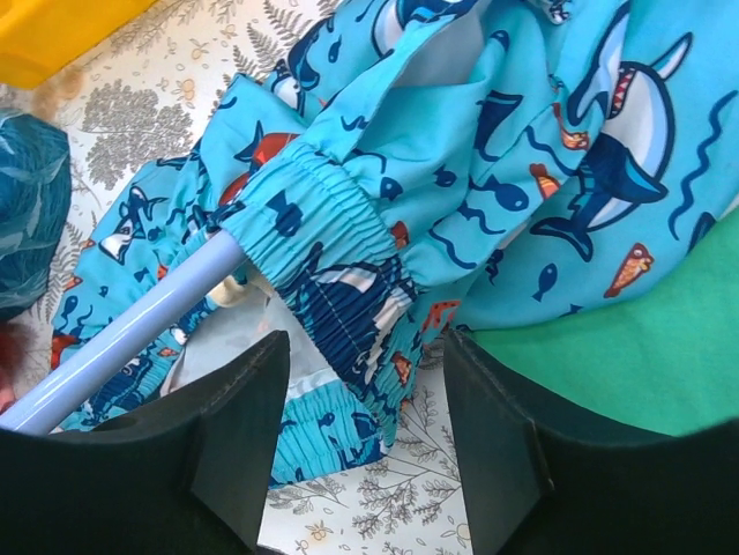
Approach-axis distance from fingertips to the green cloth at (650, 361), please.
1.8cm.
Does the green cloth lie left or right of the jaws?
Right.
